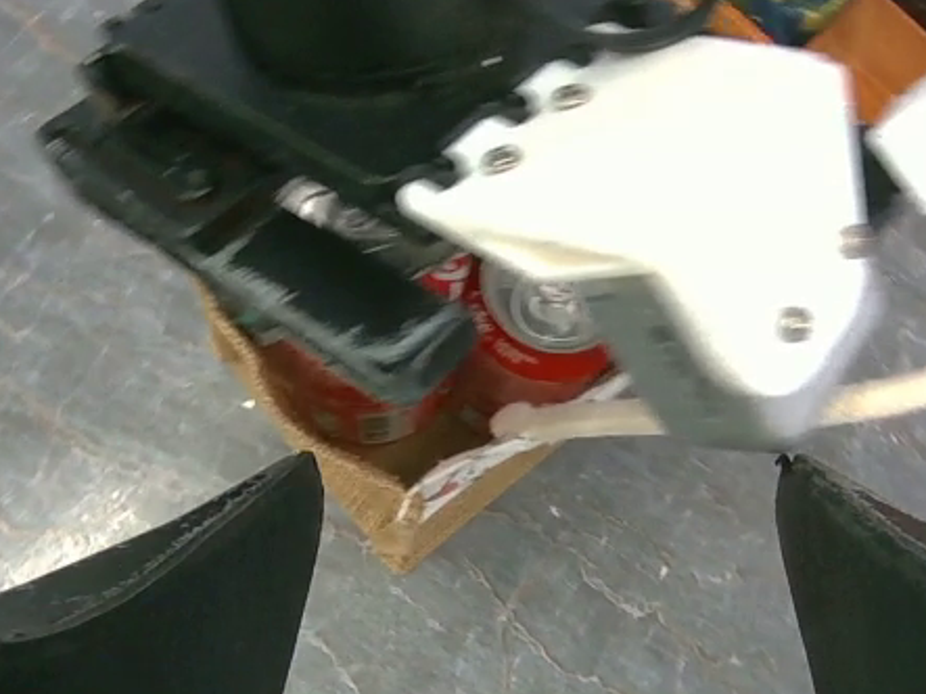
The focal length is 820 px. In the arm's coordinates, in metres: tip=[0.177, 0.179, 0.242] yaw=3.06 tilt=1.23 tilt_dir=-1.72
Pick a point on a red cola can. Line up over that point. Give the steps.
Red cola can: pixel (540, 354)
Spot straight below the gripper: (447, 596)
Error right in the picture ≈ 0.020 m
Error up in the picture ≈ 0.072 m
Picture right, in the arm's axes = (cos(yaw), sin(yaw)) = (cos(3.06), sin(3.06)) = (-0.997, 0.082)
Picture up, in the arm's axes = (-sin(yaw), cos(yaw)) = (-0.082, -0.997)
Move = error right * picture right + error up * picture up = 0.020 * (-0.997, 0.082) + 0.072 * (-0.082, -0.997) = (-0.026, -0.070) m
Target = tip + move = (0.177, 0.179) + (-0.026, -0.070) = (0.151, 0.109) m
Distance to move = sqrt((-0.026)^2 + (-0.070)^2) = 0.075 m
Lined up before the move (within 0.02 m)? 0.075 >= 0.02, so no
